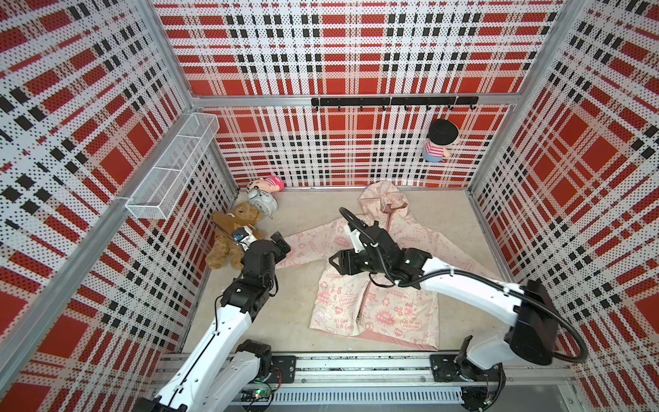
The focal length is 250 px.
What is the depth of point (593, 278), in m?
0.677
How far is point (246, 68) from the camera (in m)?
0.843
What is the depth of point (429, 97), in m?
0.906
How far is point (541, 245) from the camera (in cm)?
85.1
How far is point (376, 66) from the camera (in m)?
0.842
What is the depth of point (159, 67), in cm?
78.1
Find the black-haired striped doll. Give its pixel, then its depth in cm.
(442, 133), 94.2 cm
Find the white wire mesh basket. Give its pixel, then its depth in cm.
(152, 198), 69.3 cm
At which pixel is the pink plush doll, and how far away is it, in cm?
(270, 184), 117.7 cm
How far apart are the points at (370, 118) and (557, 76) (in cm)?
60.1
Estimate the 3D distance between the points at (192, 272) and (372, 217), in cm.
72.9
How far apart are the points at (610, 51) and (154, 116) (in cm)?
125.0
